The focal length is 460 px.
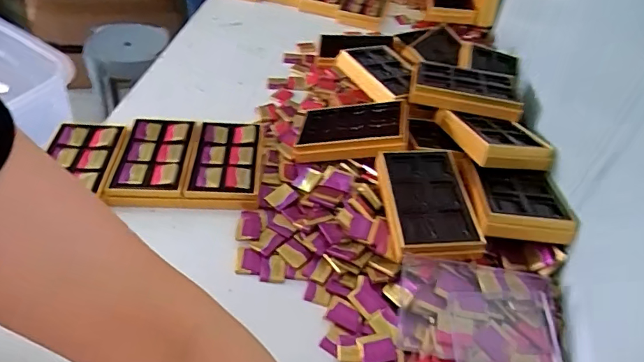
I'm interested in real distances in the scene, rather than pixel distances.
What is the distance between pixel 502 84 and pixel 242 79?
1.591 feet

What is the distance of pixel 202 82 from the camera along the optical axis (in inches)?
35.70

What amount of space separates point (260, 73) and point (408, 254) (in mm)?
571

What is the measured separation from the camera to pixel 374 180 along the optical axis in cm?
68.2

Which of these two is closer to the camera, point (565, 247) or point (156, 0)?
point (565, 247)

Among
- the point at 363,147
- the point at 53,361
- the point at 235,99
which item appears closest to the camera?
the point at 53,361

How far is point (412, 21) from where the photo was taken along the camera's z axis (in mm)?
1217

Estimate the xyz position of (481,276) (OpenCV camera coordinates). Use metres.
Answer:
(0.190, 0.113, 0.543)

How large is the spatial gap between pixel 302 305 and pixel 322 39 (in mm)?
671

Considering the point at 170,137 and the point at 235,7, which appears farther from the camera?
the point at 235,7

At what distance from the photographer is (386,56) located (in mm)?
884

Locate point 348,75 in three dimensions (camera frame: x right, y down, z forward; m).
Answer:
(0.052, -0.205, 0.891)

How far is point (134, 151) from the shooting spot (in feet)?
2.30

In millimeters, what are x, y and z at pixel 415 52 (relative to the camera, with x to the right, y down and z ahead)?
(179, -245, 873)

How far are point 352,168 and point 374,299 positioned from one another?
21.9cm

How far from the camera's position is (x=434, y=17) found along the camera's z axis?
1193mm

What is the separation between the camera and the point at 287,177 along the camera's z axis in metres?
0.70

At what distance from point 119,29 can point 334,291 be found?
1.55 meters

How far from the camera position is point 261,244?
61.8 cm

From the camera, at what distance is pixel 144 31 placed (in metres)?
1.68

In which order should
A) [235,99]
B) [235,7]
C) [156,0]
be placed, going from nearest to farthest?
1. [235,99]
2. [235,7]
3. [156,0]

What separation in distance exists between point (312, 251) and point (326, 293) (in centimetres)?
5.7
